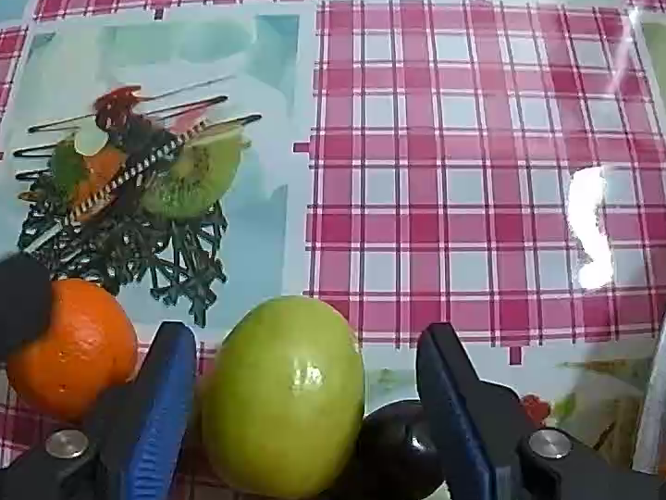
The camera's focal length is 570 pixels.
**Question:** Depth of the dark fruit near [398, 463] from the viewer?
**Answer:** 4.9 inches

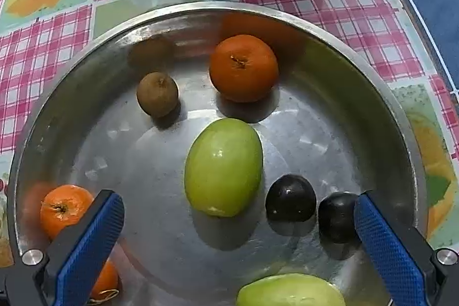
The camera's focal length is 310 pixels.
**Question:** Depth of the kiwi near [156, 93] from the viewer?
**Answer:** 6.8 inches

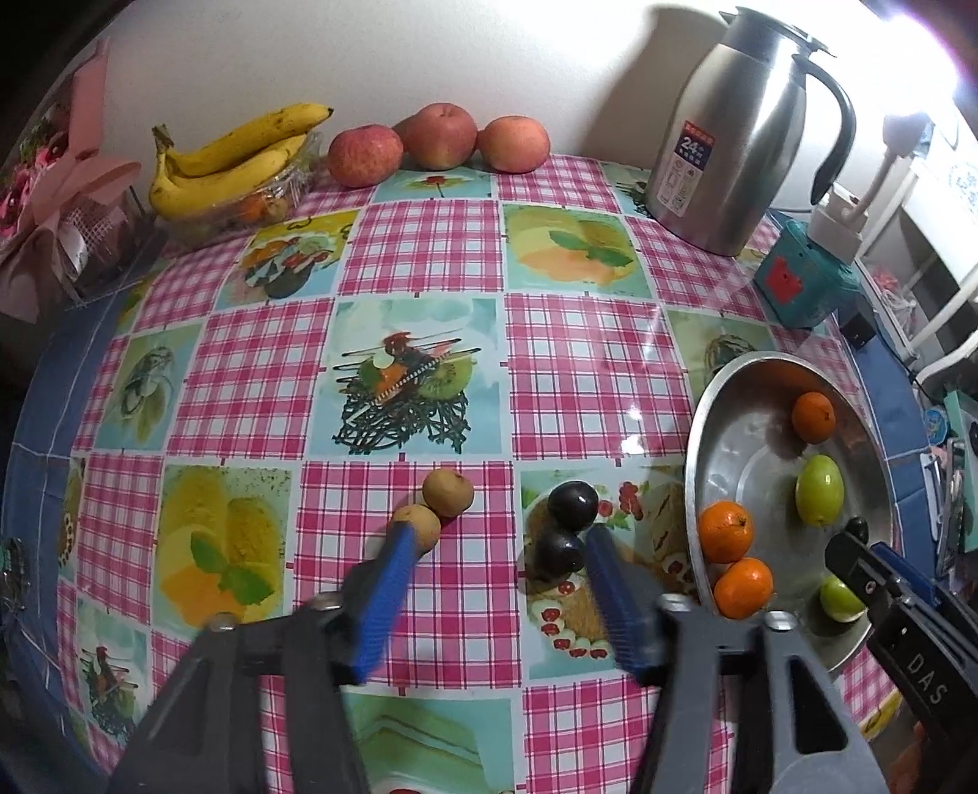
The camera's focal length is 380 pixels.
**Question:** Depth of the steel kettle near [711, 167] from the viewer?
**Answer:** 8.9 inches

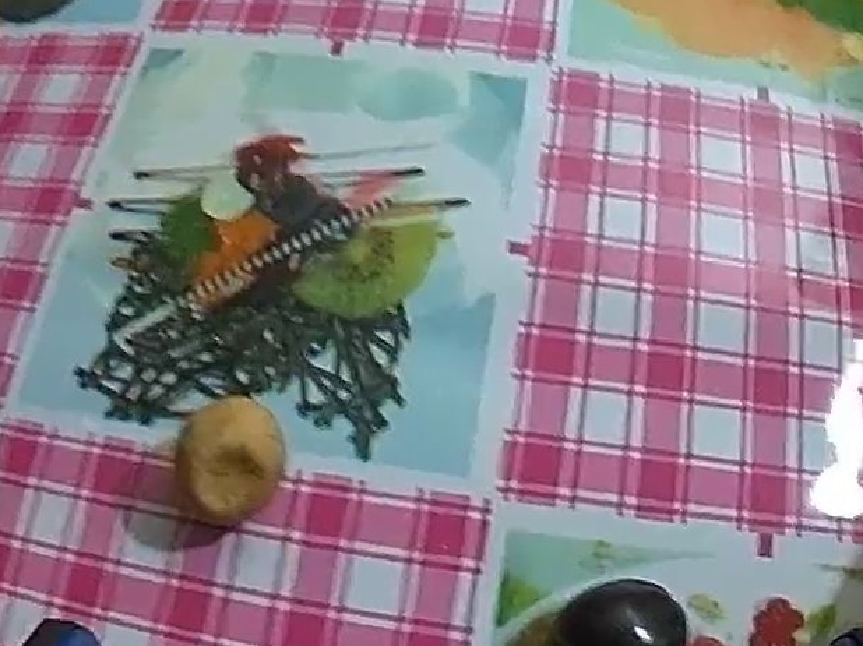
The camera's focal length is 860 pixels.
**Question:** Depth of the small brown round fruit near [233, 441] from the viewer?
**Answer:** 6.6 inches

